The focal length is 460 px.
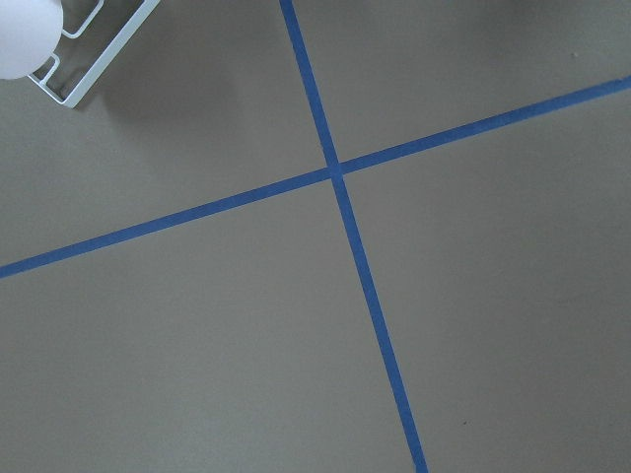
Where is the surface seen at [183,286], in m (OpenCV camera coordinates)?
(-0.113, 0.040, 0.393)

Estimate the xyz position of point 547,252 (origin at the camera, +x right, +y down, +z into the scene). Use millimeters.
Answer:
(184, 11, 364)

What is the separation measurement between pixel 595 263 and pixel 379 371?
0.191m

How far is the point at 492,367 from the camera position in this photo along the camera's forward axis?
37.1cm

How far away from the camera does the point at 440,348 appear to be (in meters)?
0.375

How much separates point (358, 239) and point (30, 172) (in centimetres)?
29.4

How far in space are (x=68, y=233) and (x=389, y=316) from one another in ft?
0.943

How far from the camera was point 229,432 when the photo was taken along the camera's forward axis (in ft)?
1.291

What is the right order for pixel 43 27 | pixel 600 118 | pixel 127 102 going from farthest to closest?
pixel 127 102 > pixel 600 118 > pixel 43 27

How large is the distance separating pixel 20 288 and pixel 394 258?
0.331m

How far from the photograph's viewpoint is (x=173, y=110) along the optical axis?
0.389 m

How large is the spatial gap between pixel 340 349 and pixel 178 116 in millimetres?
239

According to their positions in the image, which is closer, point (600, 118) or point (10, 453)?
point (600, 118)

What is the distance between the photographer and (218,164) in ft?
1.270

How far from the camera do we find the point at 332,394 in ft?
1.260

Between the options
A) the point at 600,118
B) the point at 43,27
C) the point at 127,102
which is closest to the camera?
the point at 43,27

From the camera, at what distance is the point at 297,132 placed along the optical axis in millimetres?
380

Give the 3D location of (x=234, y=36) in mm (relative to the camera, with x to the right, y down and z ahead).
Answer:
(-68, -169, 382)

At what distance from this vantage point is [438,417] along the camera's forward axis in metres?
0.376

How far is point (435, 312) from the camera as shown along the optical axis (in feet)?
1.228

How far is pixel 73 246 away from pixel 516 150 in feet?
1.250

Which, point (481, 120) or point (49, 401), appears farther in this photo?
point (49, 401)

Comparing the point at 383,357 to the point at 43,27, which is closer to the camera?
the point at 43,27
